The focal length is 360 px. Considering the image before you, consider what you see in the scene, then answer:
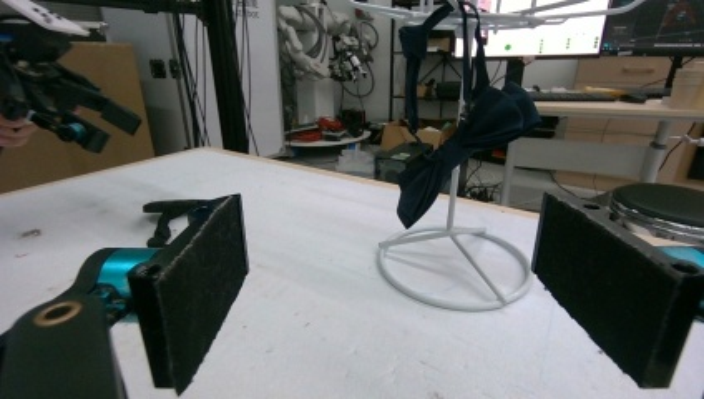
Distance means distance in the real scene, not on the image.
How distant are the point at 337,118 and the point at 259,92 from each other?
1032 millimetres

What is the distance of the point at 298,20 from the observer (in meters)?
2.824

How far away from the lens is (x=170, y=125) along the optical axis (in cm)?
222.6

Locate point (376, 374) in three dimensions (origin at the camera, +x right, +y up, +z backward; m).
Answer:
(0.014, -0.107, -0.219)

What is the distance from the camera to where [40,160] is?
156.0cm

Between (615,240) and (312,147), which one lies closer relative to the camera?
(615,240)

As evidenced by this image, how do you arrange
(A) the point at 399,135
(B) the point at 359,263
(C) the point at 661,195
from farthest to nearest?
(A) the point at 399,135 → (C) the point at 661,195 → (B) the point at 359,263

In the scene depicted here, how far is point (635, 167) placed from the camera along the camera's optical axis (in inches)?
63.79

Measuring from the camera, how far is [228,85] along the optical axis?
1414 mm

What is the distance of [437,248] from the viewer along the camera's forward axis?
0.358 metres

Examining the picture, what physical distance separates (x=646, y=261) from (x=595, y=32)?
180.8 cm

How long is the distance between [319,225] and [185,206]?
0.164 m

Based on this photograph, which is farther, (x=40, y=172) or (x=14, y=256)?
(x=40, y=172)

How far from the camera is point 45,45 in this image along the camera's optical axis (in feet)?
1.130

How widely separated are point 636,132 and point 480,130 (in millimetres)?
2380

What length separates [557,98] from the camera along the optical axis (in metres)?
1.383

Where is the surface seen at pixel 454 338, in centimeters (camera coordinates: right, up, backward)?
(6.9, -9.5, -24.6)

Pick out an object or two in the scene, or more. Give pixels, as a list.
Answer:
- white wire stand (452, 250)
